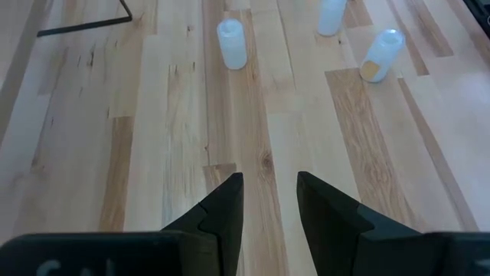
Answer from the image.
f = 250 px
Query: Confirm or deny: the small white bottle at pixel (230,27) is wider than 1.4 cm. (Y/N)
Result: Y.
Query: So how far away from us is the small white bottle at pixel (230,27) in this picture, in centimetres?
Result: About 30.5 cm.
